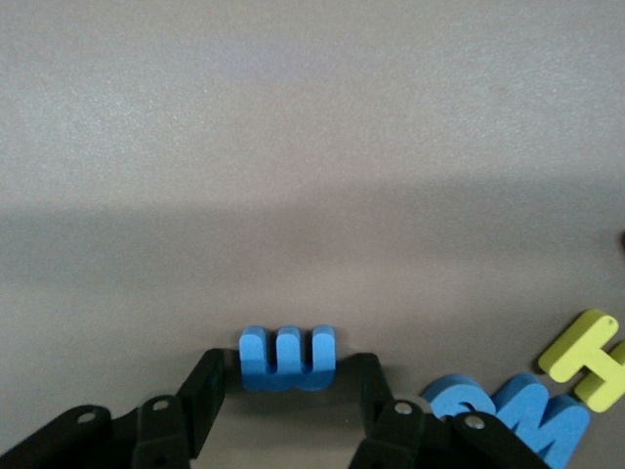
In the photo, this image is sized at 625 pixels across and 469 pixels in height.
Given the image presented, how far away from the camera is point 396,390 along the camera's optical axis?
0.153m

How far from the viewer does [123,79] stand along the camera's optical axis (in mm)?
134

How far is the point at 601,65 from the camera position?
0.130 meters

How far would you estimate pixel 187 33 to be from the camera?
131mm

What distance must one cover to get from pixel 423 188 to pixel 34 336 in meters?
0.165

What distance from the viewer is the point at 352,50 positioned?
0.131 meters

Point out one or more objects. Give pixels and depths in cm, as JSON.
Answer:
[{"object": "blue three-pronged letter", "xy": [288, 359], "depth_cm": 14.5}, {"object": "rounded blue letter", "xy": [451, 401], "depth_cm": 14.6}]

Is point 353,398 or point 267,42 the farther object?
point 353,398

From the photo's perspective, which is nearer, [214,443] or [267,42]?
[267,42]

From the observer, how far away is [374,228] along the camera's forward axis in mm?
142

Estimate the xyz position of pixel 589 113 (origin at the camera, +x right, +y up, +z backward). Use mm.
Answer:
(97, 44, -133)

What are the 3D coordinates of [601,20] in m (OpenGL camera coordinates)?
(0.097, 0.074, -0.128)

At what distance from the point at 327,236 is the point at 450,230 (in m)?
0.046

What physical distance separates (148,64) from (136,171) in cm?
3.8

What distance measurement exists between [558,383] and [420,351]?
0.058 meters

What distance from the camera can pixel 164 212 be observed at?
14.2 cm

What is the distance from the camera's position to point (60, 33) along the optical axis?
132 millimetres
